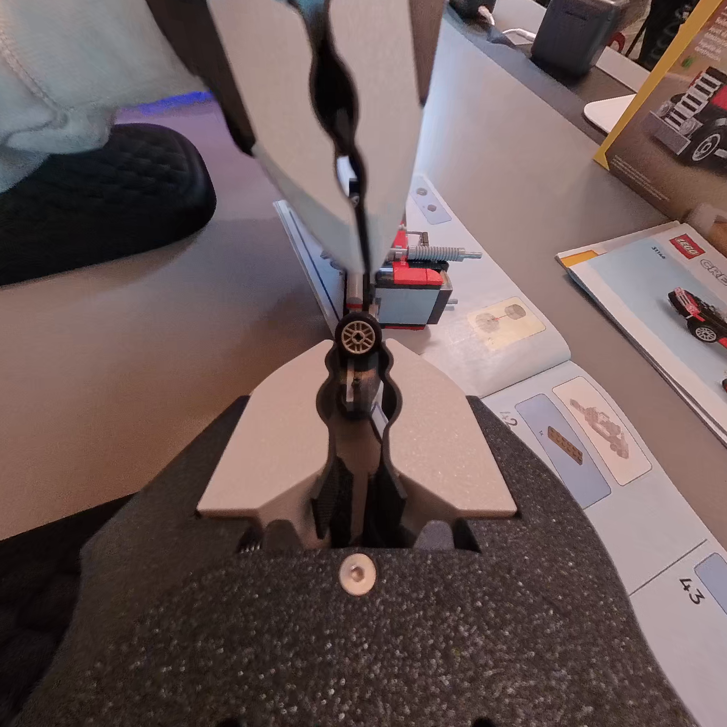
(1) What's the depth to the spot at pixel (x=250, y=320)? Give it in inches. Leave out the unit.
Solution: 7.3
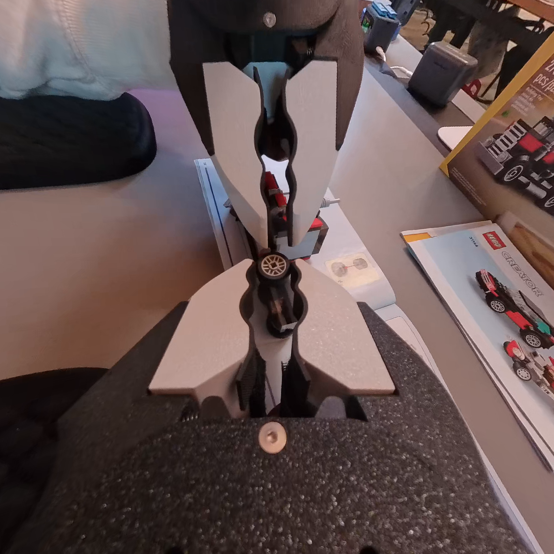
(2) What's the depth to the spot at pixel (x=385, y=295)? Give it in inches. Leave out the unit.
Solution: 7.6
